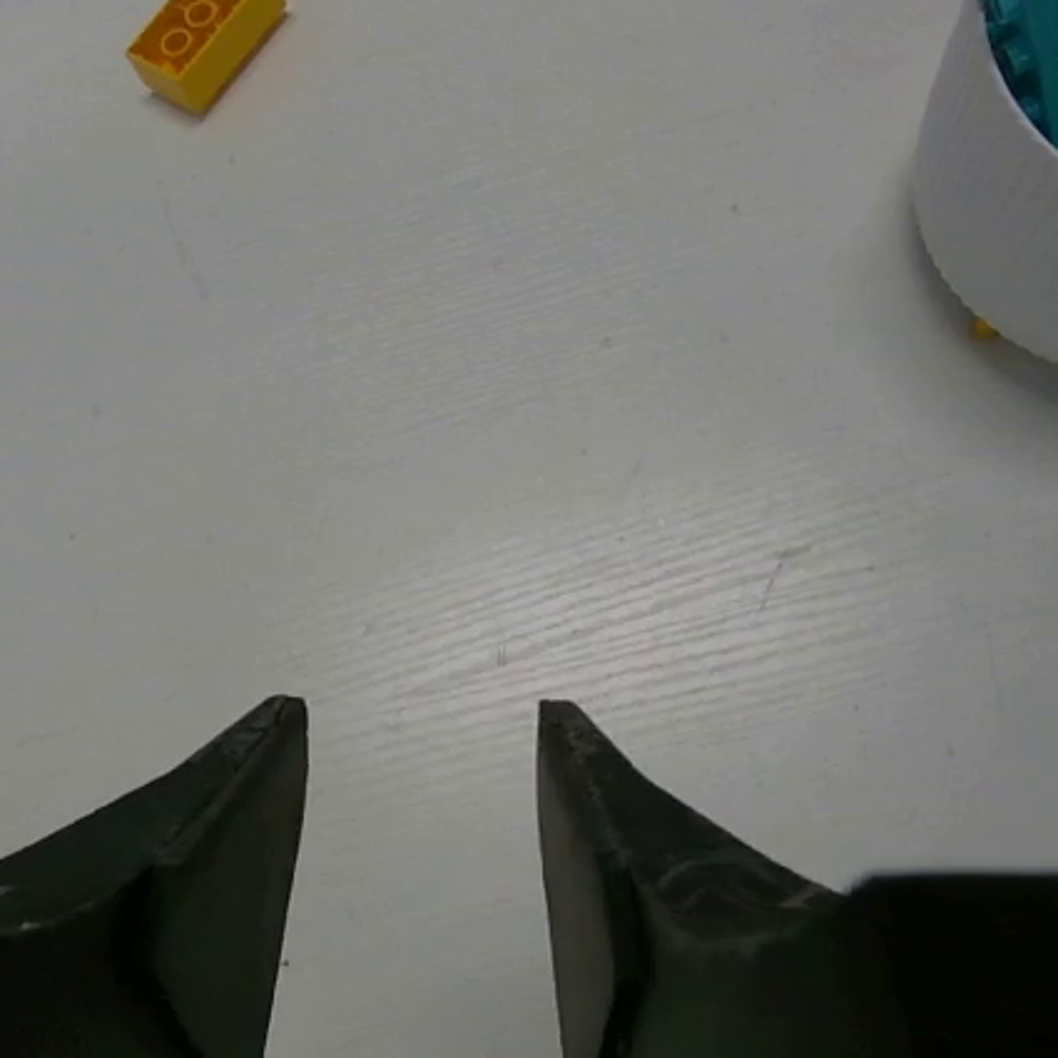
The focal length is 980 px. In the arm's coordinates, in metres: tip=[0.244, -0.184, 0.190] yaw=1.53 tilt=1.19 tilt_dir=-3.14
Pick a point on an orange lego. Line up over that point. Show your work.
Orange lego: at (200, 43)
Spot straight below the gripper: (506, 818)
Offset right in the picture: about -0.122 m
Offset up in the picture: about 0.316 m
Picture right, in the arm's axes = (cos(yaw), sin(yaw)) = (cos(1.53), sin(1.53)) = (0.041, 0.999)
Picture up, in the arm's axes = (-sin(yaw), cos(yaw)) = (-0.999, 0.041)
Move = offset right * picture right + offset up * picture up = -0.122 * (0.041, 0.999) + 0.316 * (-0.999, 0.041) = (-0.321, -0.109) m
New position = tip + move = (0.244, -0.184) + (-0.321, -0.109) = (-0.077, -0.293) m
Distance to move = sqrt((-0.321)^2 + (-0.109)^2) = 0.339 m
Lined up before moving (within 0.02 m)? 0.339 >= 0.02, so no
